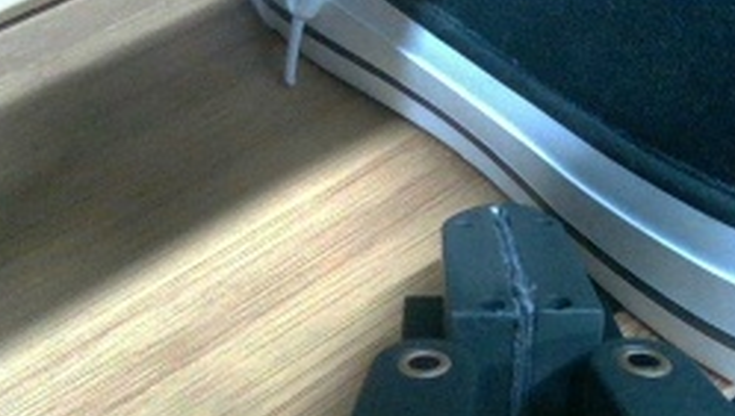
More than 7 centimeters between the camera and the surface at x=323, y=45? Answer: yep
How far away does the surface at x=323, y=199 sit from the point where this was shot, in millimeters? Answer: Close to 137 millimeters.
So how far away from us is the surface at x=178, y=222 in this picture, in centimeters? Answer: Somewhere near 14.2 centimeters.
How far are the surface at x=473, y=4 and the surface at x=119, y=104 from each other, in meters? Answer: Roughly 0.097 meters in a straight line.
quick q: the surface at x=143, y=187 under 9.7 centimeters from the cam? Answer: nope
